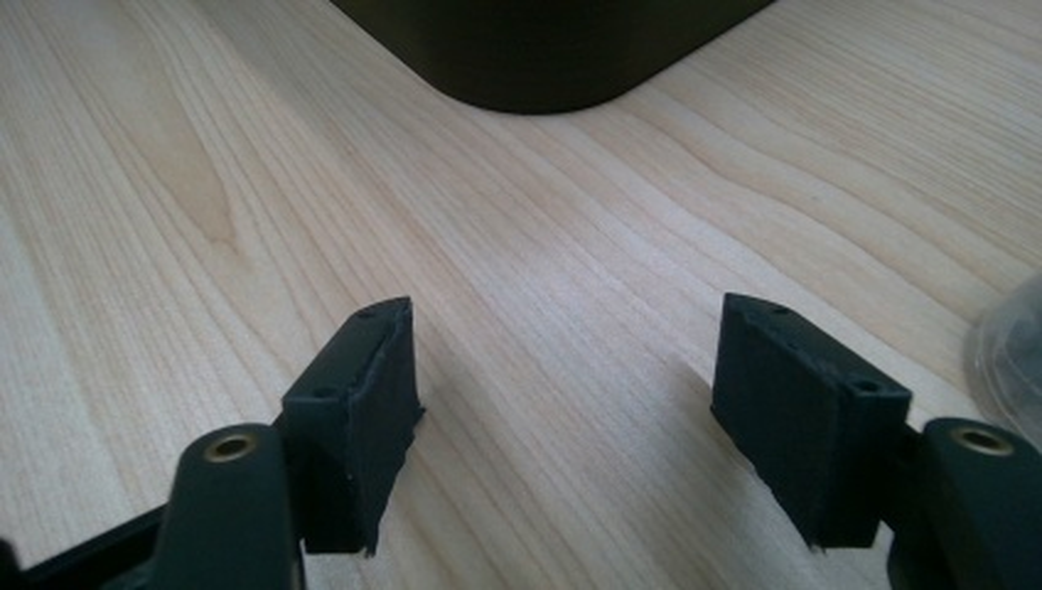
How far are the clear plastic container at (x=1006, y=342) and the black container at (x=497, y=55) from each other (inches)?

5.0 inches.

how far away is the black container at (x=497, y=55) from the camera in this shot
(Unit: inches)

5.2 inches.

